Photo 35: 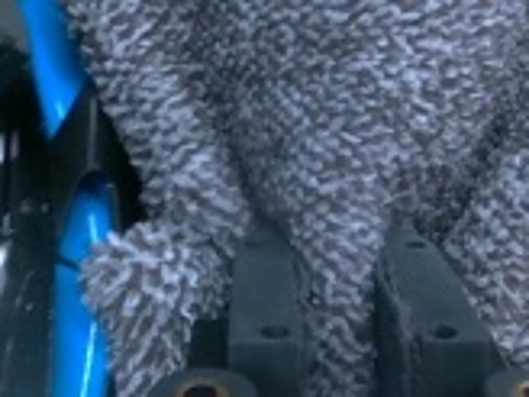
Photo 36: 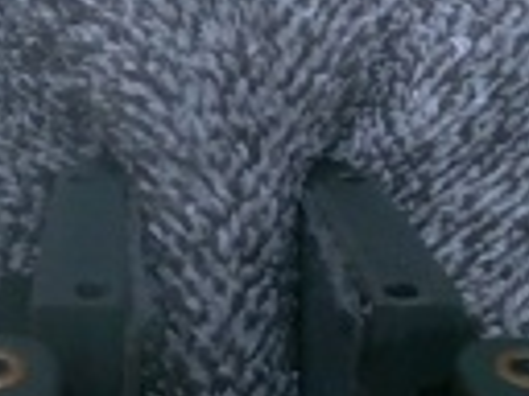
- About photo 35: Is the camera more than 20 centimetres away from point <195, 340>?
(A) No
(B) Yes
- (A) No
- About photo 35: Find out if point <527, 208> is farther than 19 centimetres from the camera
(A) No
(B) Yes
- (A) No
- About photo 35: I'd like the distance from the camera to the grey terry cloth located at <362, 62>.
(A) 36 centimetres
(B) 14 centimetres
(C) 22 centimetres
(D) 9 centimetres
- (D) 9 centimetres
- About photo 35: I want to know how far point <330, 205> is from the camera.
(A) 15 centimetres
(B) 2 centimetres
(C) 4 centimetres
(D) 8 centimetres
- (D) 8 centimetres
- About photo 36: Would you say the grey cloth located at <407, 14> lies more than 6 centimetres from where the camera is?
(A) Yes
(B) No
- (A) Yes
